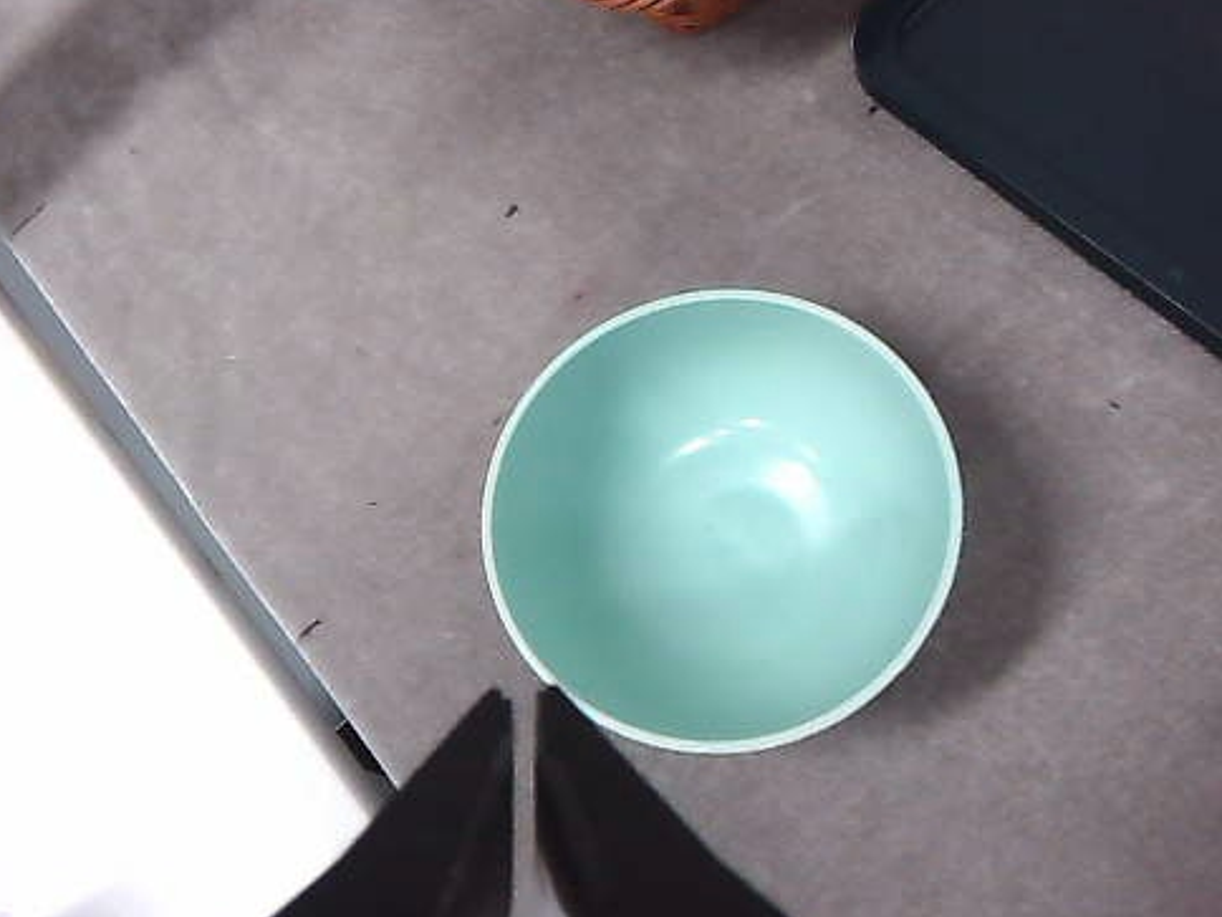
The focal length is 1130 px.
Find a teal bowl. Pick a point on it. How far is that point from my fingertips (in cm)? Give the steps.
Where the fingertips would meet: pixel (526, 727), depth ~ 12.3 cm
Teal bowl: pixel (725, 506), depth ~ 33.1 cm
Forward = object depth - fingertip depth = 33.1 - 12.3 = 20.8 cm
Right of the fingertips ~ 6.0 cm
Down from the fingertips ~ -1.4 cm
Straight-line distance = sqrt(forward**2 + right**2 + down**2) = sqrt(20.8**2 + 6.0**2 + (-1.4)**2) = 21.7 cm
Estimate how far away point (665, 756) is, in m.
0.328
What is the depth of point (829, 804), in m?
0.309
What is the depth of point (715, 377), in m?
0.319
